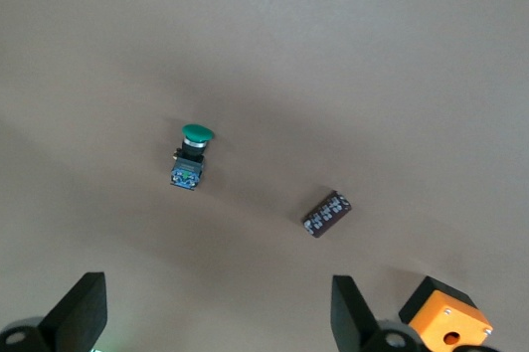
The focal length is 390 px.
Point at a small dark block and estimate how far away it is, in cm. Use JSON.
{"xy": [335, 207], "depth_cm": 48.9}
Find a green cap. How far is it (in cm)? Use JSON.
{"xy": [198, 133], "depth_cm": 47.5}
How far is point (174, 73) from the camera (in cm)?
48.1
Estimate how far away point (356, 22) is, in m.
0.449
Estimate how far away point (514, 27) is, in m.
0.439
